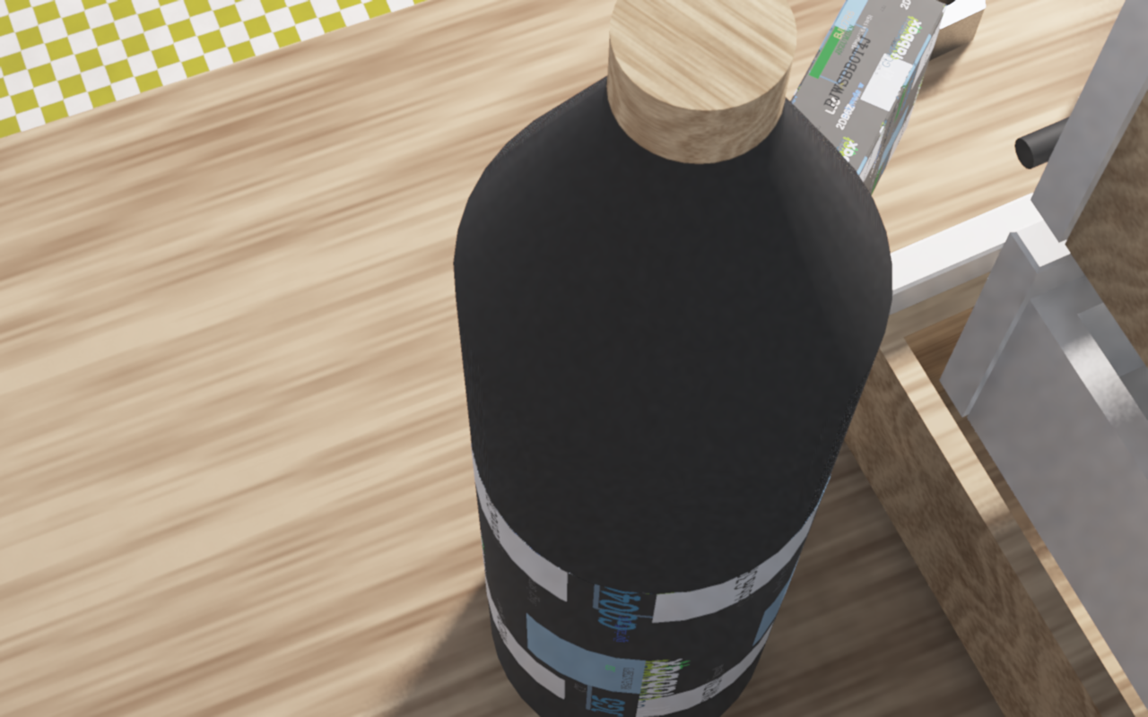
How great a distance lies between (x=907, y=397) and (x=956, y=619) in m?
0.081

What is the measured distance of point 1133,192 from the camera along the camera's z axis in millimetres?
353

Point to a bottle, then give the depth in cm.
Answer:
[661, 361], 32.2 cm

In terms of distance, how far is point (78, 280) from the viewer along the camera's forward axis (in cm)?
61.4

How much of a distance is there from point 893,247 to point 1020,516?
11.0 centimetres

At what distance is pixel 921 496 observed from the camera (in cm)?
53.4

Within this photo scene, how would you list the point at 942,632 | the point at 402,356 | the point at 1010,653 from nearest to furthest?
1. the point at 1010,653
2. the point at 942,632
3. the point at 402,356

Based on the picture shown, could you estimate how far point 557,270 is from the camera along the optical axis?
323mm

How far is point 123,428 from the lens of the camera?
0.591 meters

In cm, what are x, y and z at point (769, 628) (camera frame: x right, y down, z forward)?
(5.5, 7.6, 50.2)

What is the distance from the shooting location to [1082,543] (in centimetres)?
44.1

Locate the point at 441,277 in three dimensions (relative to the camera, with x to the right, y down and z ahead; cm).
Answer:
(-4.6, -2.8, 61.7)

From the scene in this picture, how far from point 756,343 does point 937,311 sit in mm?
213

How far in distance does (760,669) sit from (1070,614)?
0.111 m

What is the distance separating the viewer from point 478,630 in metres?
0.563

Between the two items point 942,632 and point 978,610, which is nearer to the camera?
point 978,610

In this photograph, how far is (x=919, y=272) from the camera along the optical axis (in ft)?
1.676

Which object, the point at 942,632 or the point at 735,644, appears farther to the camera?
the point at 942,632
